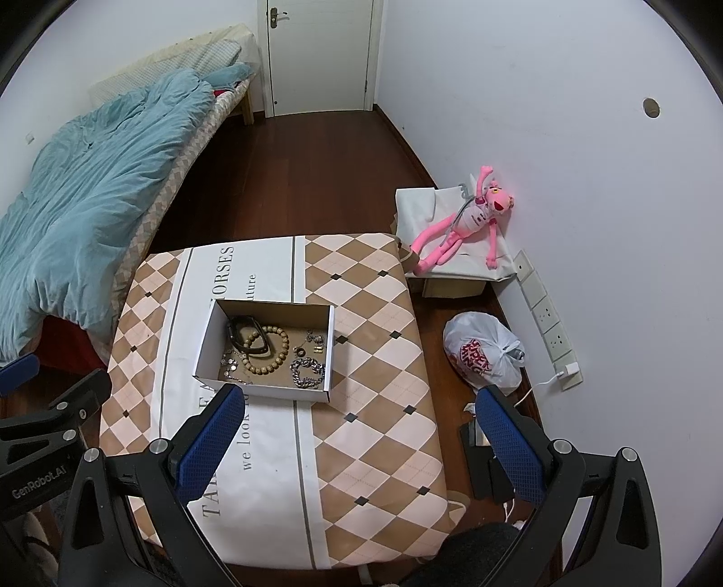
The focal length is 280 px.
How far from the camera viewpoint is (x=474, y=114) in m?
0.803

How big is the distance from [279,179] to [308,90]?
1173mm

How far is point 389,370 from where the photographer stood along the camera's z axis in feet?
1.335

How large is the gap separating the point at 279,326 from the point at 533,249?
734 millimetres

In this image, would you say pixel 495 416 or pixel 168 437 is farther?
pixel 168 437

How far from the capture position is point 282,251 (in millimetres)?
517

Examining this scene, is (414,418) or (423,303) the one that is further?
(423,303)

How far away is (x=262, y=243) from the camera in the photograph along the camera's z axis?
0.524 m

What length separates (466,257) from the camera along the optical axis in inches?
34.62

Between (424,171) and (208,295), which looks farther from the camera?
(424,171)

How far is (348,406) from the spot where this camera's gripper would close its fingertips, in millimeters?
268

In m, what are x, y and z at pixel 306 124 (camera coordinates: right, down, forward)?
(-0.421, -1.444, 1.830)

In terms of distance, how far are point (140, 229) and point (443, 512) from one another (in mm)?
894

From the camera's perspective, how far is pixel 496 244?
0.835 m

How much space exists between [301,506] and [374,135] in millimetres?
2107

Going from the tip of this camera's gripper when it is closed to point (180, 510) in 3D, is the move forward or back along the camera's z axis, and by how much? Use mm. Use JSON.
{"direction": "back", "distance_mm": 88}

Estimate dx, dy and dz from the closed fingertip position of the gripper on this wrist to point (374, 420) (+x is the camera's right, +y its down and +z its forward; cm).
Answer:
(2.0, 12.1, 23.8)

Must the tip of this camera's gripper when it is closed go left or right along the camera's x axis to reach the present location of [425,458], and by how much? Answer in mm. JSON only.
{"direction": "right", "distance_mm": 91}

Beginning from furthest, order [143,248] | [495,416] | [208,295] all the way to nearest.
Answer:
[143,248] → [208,295] → [495,416]

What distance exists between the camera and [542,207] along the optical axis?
62.8 centimetres

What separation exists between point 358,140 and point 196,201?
114.0 cm

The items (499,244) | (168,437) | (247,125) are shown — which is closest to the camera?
(168,437)

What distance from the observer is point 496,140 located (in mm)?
740

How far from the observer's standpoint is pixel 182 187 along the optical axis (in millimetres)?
1355

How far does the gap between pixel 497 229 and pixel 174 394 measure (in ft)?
3.258

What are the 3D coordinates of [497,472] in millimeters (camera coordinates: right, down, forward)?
(426, 513, 673)

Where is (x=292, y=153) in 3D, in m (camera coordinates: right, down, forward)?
(-0.432, -0.987, 1.556)
